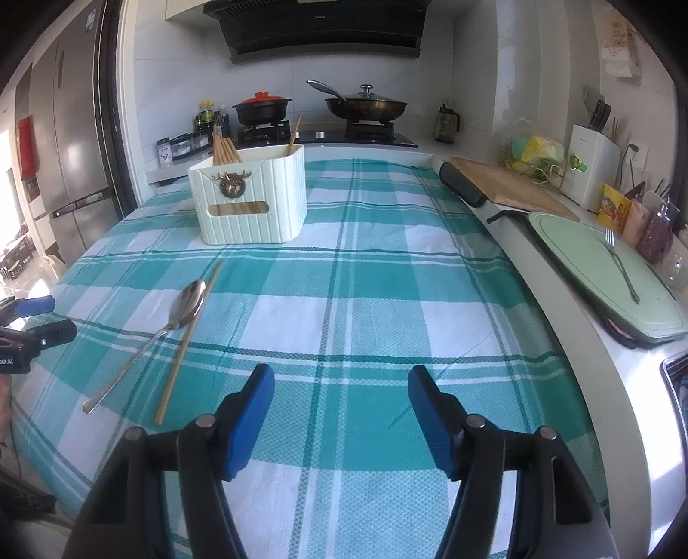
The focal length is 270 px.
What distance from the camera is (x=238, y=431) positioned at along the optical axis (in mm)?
71

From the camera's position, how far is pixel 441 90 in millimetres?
917

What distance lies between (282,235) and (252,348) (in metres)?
0.189

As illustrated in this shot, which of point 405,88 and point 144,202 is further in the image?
point 405,88

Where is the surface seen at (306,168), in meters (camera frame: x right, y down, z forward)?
(-0.094, -0.364, 0.682)

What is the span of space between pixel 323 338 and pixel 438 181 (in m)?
0.591

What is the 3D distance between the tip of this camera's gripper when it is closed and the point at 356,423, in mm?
74

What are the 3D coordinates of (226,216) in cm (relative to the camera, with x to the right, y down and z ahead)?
(-16.1, -11.6, 34.0)

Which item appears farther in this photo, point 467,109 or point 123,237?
point 467,109

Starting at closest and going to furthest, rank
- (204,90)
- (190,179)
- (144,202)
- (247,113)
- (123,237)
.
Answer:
1. (190,179)
2. (123,237)
3. (144,202)
4. (247,113)
5. (204,90)

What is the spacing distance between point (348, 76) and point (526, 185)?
1.012m

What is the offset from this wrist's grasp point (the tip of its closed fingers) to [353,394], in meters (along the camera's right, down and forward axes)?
(0.009, 0.038, 0.067)

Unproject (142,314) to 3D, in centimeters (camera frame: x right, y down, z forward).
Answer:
(-24.0, 2.0, 25.6)

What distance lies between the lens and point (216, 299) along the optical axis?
10.95 inches

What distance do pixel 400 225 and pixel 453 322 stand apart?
0.696ft

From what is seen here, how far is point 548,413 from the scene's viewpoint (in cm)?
16.2

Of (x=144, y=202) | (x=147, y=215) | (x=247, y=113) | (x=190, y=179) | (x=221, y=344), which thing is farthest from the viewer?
(x=247, y=113)

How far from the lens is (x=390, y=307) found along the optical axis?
0.269 meters

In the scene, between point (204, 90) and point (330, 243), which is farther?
point (204, 90)

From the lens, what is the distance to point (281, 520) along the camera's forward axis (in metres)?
0.119

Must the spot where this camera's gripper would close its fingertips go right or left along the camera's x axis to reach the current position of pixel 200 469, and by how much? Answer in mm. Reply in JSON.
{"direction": "left", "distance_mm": 37}

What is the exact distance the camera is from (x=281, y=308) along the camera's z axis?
269mm

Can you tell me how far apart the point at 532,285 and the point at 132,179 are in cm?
116.0

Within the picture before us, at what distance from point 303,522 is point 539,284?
0.330m

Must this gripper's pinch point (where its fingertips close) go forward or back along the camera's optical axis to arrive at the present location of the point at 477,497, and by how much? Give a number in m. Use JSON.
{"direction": "back", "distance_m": 0.087}

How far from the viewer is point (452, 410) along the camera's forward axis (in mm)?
80

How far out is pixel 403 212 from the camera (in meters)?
0.445
